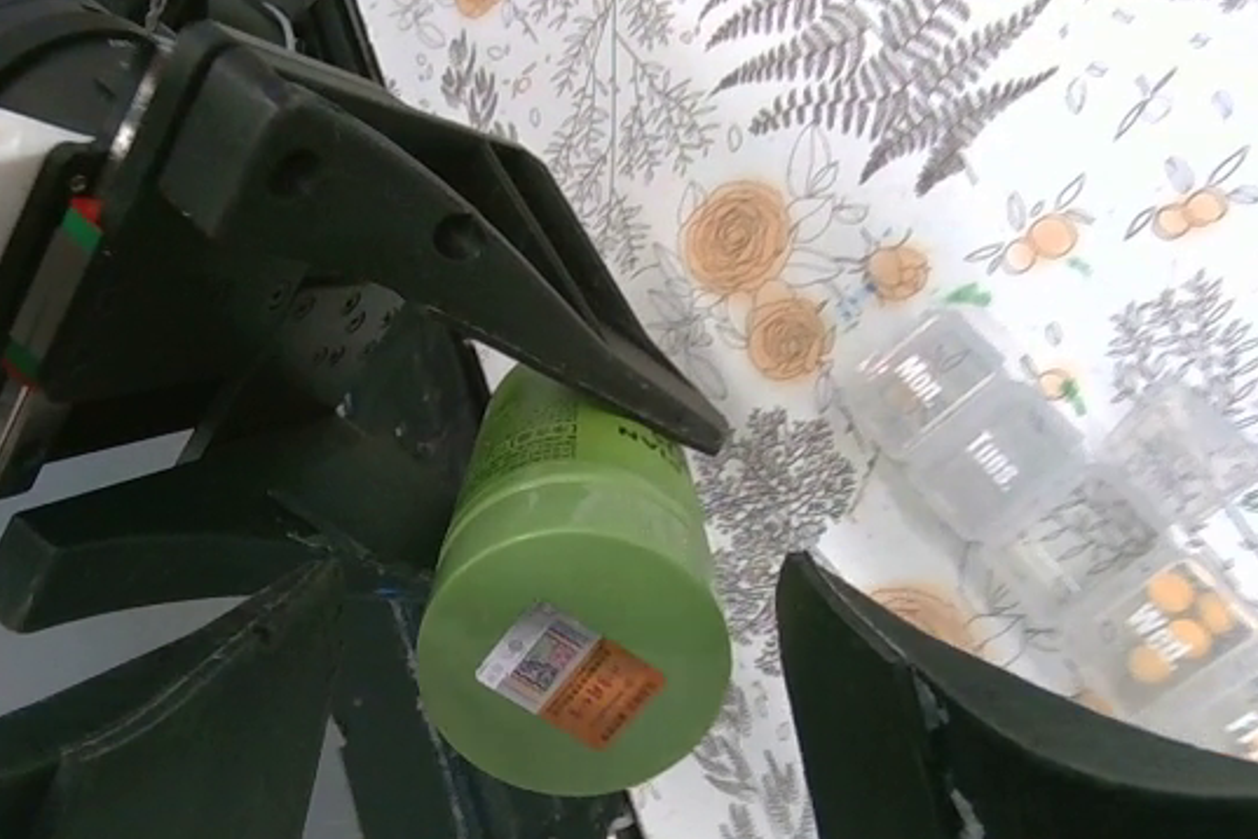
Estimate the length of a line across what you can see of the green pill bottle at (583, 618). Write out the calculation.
True span ≈ 6.8 cm
Opposite edges: (528, 789), (645, 430)
Apparent span = √((645 - 528)² + (789 - 430)²) = 378 px
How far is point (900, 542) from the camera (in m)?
0.277
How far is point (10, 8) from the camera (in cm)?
16.2
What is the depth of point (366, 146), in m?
0.129
